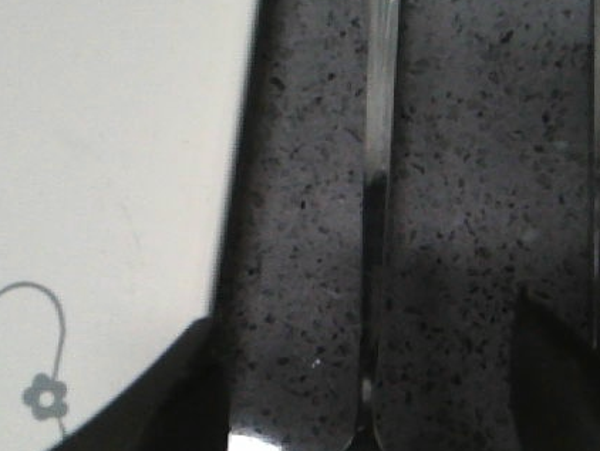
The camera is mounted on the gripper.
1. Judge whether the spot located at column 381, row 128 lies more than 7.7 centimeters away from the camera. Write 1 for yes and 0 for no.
1
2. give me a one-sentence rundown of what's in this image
A close-up of a grey surface with dark flecks and a narrow shiny strip running down it, a white panel with a grey flower design on the left, and blurry dark gripper fingers at the bottom.
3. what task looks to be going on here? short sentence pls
The open gripper is over a narrow shiny strip, but the exact task isn't clear.
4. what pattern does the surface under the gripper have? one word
Speckled
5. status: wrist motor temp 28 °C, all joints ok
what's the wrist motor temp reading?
The wrist motor is at 28 °C.
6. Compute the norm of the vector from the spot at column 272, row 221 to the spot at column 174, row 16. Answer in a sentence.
The spot at column 174, row 16 lies at a distance from the spot at column 272, row 221 of about 6.2 centimeters.
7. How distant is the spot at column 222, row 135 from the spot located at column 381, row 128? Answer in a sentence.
The distance separating the spot located at column 381, row 128 and the spot at column 222, row 135 is roughly 4.1 centimeters.
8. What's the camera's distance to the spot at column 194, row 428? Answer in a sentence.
The picture puts the spot at column 194, row 428 at a depth of 9.6 centimeters.
